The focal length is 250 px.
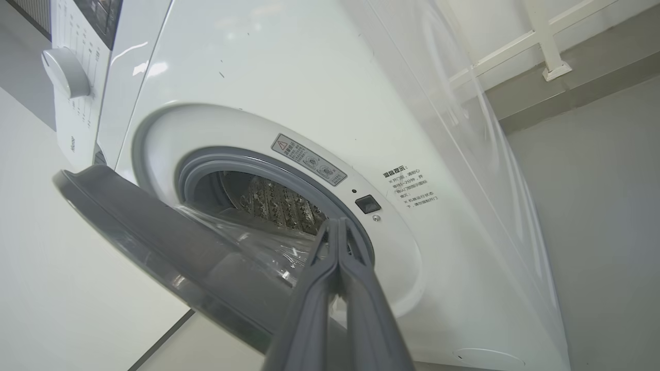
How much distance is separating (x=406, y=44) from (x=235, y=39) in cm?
13.5

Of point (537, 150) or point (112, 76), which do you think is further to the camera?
point (537, 150)

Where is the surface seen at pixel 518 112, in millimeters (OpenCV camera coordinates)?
(585, -226, 756)

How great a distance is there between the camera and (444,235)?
0.23m

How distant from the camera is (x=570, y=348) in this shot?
0.38 m

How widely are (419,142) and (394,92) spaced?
1.51 inches

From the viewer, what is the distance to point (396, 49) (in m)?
0.18

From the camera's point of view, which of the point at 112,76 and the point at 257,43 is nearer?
the point at 257,43

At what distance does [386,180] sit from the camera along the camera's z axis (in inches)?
7.96

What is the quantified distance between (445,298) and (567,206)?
0.48m

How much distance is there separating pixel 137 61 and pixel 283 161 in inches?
6.03

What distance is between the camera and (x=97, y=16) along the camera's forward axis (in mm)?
202

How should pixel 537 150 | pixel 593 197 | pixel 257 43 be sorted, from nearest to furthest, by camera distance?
pixel 257 43 → pixel 593 197 → pixel 537 150

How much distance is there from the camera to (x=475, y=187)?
222 millimetres

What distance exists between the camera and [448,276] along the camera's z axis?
0.876 ft

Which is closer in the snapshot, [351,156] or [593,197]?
[351,156]

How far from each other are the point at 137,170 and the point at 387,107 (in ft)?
1.25

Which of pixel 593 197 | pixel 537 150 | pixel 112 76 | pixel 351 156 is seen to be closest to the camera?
pixel 351 156

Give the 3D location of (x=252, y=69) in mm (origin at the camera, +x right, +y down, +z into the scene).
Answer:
(-53, -81, 175)

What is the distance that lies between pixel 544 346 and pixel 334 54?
1.400 feet

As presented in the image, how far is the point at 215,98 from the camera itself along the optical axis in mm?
207

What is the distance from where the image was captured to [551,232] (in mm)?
533

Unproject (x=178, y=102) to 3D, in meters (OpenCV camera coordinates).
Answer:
(-0.138, -0.076, 0.228)
